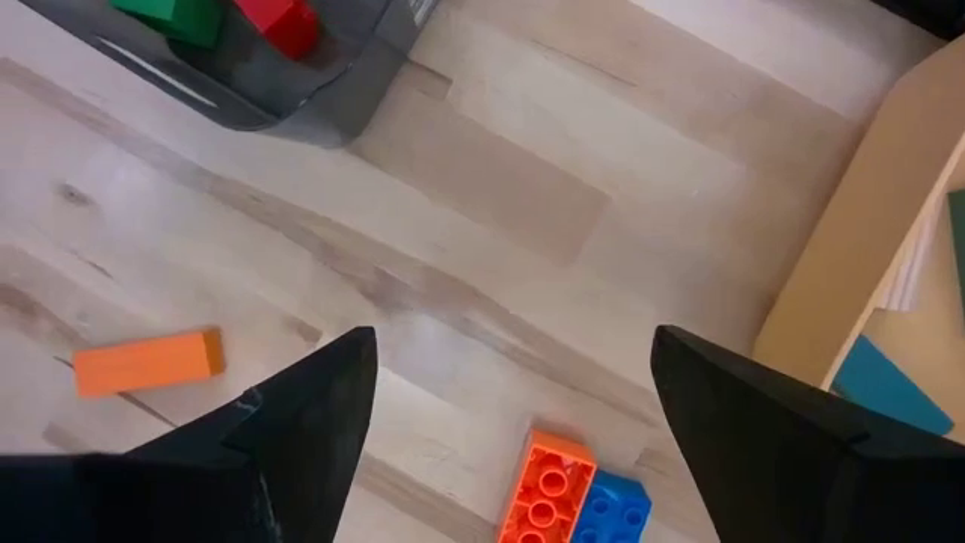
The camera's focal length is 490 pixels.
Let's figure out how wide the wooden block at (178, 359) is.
The real width of the wooden block at (178, 359) is roughly 23 millimeters.

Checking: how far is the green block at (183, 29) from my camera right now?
The picture puts the green block at (183, 29) at a depth of 224 millimeters.

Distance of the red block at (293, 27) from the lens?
The red block at (293, 27) lies at roughly 225 millimeters from the camera.

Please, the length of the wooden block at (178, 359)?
Measured end to end, the wooden block at (178, 359) is approximately 75 millimeters.

